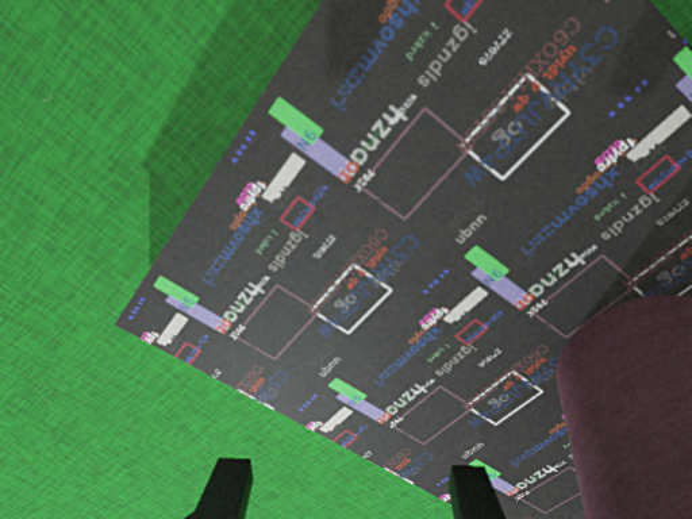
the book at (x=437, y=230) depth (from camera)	5.6 in
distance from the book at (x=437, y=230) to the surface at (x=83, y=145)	4.7 in
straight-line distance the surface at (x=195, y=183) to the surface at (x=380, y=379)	3.7 in
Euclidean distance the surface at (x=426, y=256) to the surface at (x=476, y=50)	2.3 in
